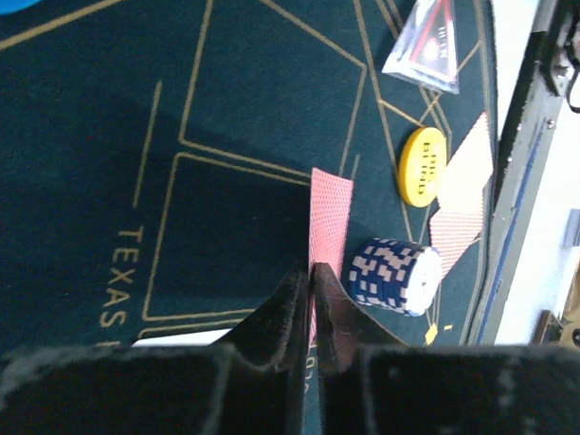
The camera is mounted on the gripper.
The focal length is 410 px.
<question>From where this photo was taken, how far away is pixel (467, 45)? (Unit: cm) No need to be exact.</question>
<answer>27</answer>
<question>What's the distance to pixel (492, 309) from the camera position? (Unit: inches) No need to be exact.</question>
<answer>17</answer>
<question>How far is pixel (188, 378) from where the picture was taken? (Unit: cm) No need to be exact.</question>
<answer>3</answer>
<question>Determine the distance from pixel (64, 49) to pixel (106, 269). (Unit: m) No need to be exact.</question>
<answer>0.06</answer>
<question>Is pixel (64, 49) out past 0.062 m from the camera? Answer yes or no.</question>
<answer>Yes.</answer>
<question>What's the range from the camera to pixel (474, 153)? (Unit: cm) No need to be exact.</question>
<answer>31</answer>
